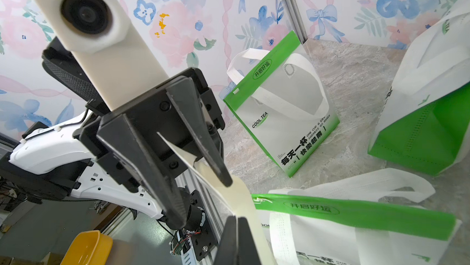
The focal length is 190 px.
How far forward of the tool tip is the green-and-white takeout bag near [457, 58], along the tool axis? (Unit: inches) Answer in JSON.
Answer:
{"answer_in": 6.9}
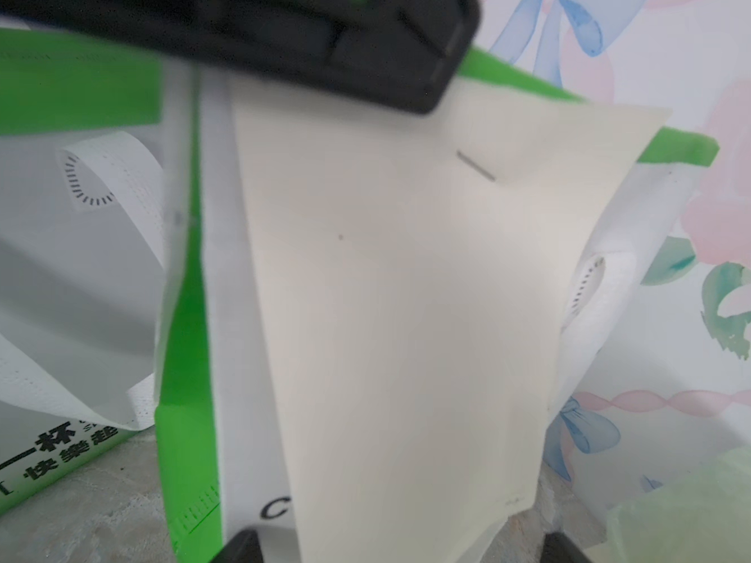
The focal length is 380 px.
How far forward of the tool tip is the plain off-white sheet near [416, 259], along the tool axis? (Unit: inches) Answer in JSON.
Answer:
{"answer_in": 0.5}
